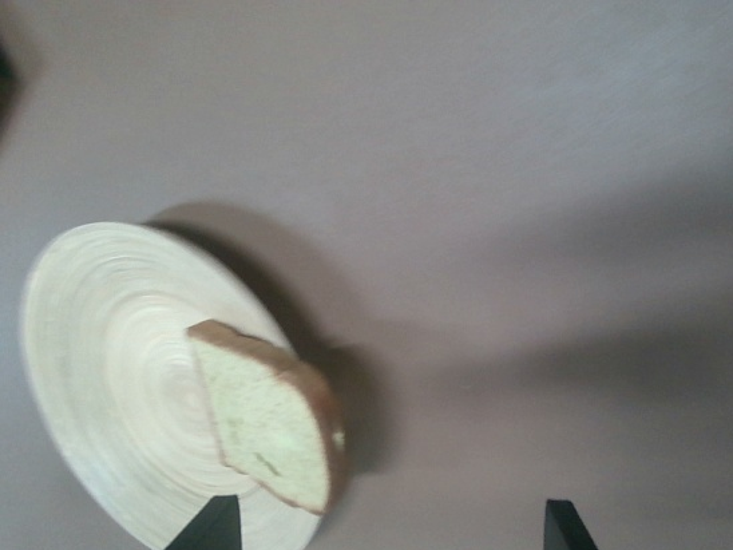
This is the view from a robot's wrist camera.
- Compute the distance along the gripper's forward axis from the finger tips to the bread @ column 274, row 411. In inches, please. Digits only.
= 6.1
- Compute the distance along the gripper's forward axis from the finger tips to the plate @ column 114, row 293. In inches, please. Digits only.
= 9.9
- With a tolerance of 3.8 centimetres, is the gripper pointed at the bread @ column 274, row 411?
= No
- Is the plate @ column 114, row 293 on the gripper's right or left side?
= left
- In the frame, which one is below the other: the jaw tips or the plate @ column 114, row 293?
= The jaw tips
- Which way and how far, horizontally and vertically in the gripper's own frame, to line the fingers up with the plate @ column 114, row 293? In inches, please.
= 9.3 to the left / 2.2 up
